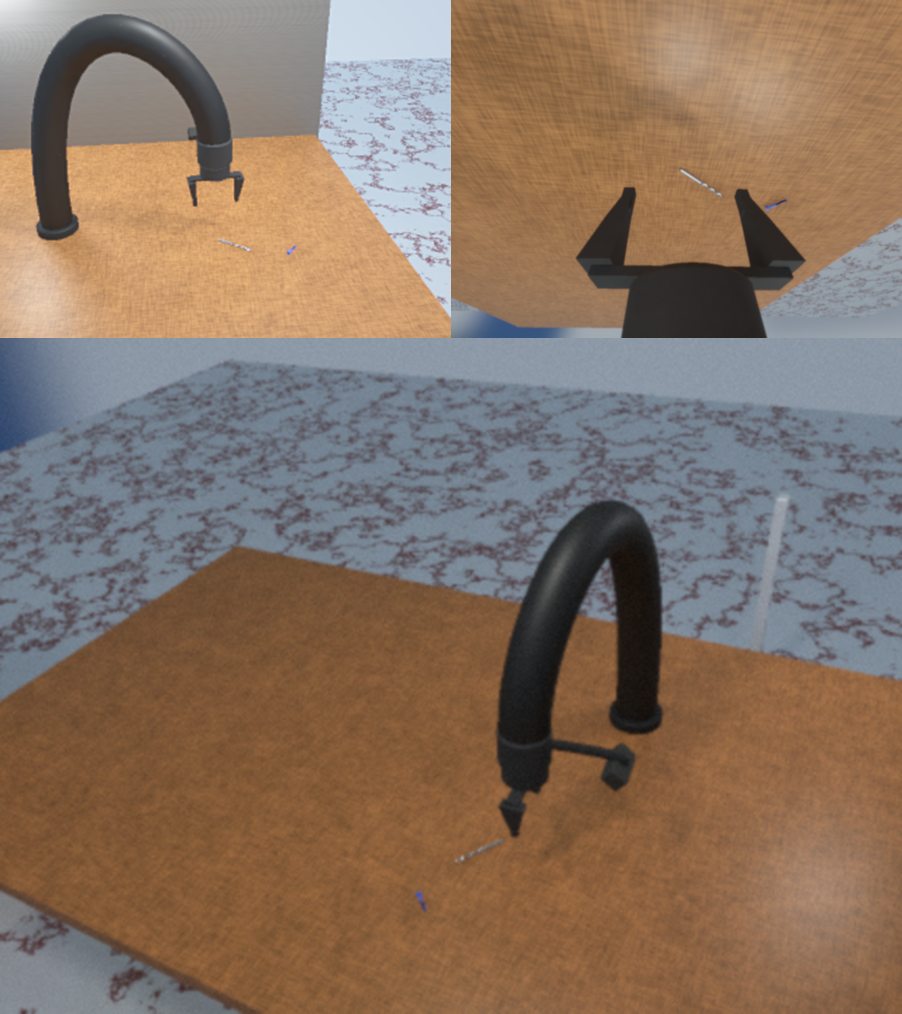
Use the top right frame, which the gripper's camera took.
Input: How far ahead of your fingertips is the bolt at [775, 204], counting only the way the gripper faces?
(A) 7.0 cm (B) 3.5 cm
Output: (A) 7.0 cm
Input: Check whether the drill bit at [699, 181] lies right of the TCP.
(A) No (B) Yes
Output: (B) Yes
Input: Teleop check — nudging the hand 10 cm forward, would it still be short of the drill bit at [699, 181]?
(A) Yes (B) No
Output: (B) No
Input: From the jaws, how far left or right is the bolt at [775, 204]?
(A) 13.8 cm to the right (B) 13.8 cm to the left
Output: (A) 13.8 cm to the right
